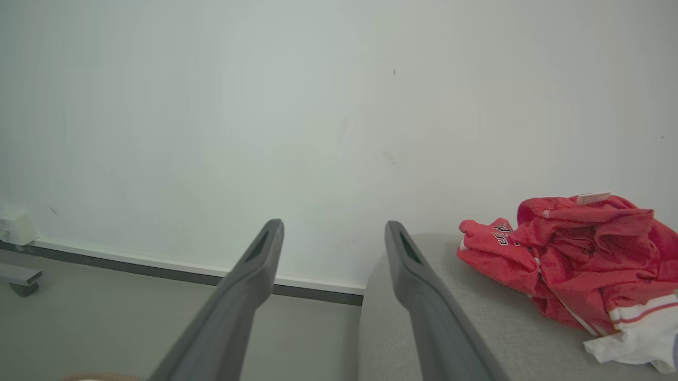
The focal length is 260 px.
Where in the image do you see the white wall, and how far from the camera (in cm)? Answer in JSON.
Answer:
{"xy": [318, 105], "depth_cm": 50.7}

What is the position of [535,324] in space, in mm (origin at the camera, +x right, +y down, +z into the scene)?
(214, 122, 269)

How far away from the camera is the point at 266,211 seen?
0.63 metres

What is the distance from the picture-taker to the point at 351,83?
0.48 metres

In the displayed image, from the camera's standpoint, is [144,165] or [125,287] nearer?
[144,165]

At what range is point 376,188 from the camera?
57.3 cm

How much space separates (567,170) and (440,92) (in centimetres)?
31.3

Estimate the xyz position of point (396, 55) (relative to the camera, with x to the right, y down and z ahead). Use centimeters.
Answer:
(10.6, -28.0, 45.6)

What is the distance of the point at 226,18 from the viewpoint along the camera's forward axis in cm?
45.4

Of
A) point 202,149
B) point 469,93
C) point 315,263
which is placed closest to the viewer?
point 469,93

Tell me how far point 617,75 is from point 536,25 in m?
0.18

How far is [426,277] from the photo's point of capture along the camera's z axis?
0.08 m

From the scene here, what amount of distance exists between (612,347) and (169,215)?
825 millimetres

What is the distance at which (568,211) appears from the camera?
0.25m

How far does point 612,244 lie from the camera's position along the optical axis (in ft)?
0.77

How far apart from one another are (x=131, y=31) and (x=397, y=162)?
1.917 feet

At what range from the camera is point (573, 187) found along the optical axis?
1.711ft

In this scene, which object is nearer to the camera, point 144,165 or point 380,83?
point 380,83
